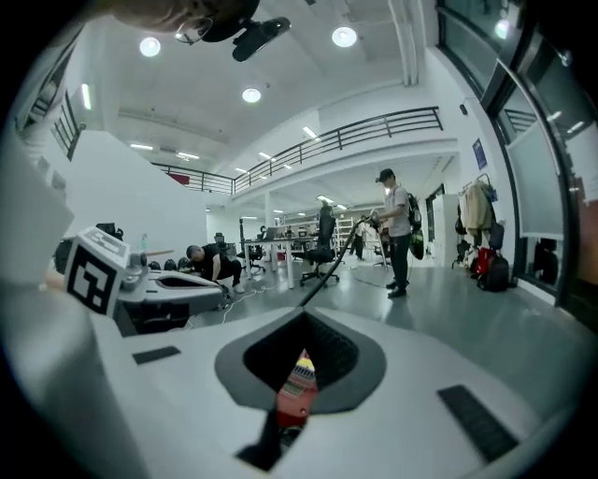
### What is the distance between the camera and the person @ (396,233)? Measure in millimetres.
around 1589 millimetres

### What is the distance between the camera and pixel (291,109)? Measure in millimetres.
around 4102 millimetres

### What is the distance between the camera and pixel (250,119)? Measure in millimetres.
around 4664 millimetres

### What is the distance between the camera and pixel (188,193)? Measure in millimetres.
around 3339 millimetres

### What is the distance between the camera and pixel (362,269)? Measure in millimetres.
around 3033 millimetres

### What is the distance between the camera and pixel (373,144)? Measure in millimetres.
around 2745 millimetres

